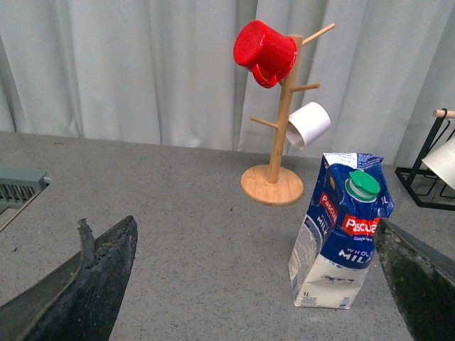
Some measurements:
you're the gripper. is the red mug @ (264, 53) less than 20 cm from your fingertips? No
